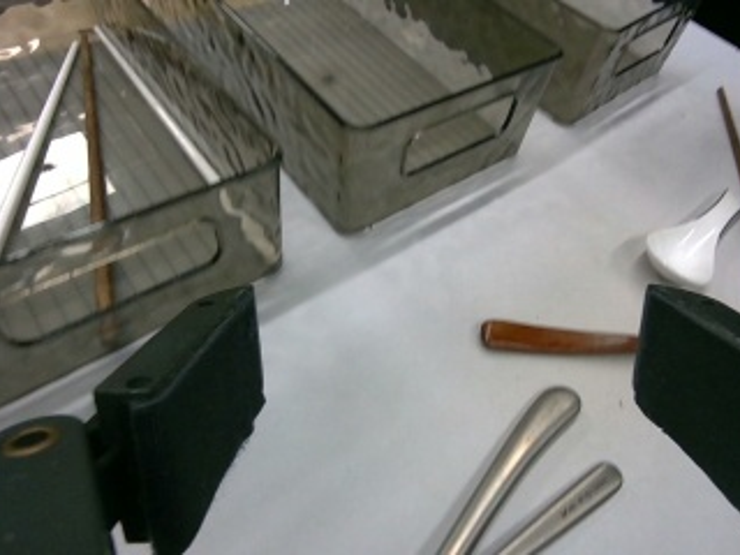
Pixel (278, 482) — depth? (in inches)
about 8.2 in

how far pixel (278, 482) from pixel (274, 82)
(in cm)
about 19.6 cm

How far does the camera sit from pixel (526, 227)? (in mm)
about 304 mm

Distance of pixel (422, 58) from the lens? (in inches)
about 15.1 in

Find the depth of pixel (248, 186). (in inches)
about 8.1 in

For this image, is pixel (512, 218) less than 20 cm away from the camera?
no

